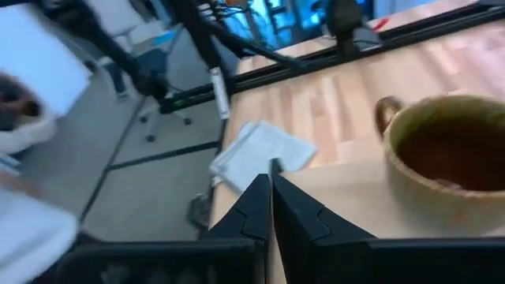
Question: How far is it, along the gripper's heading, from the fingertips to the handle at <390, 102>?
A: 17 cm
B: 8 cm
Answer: A

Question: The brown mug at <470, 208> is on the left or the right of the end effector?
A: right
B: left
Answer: A

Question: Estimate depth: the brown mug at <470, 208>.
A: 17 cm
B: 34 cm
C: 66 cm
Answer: A

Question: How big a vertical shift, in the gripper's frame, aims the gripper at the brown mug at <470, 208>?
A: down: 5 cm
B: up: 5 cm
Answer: A

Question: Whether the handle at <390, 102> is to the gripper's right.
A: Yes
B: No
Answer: A

